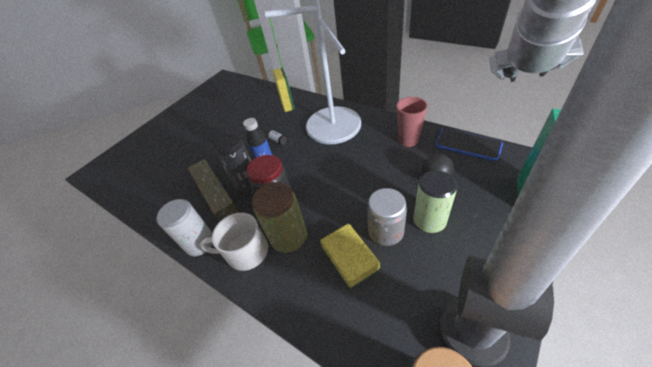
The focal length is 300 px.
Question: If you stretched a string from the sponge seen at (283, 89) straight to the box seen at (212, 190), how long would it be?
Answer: 291 mm

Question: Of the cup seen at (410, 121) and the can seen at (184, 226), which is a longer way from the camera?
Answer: The cup

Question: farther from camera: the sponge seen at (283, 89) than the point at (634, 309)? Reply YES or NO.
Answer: NO

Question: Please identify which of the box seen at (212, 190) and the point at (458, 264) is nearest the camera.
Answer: The point at (458, 264)

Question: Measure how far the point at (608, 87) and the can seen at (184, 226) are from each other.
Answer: 609 mm

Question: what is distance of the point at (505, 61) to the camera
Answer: 429 mm

